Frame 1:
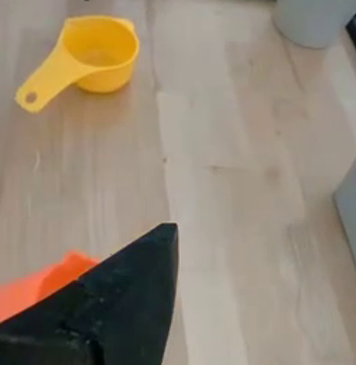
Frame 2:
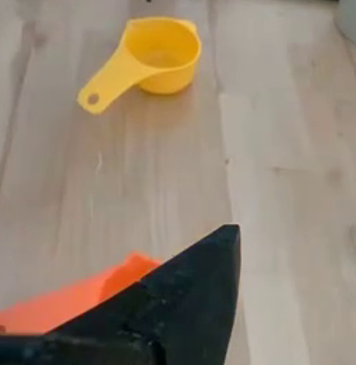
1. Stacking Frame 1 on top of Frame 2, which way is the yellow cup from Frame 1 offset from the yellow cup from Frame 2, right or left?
left
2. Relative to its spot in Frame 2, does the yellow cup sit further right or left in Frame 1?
left
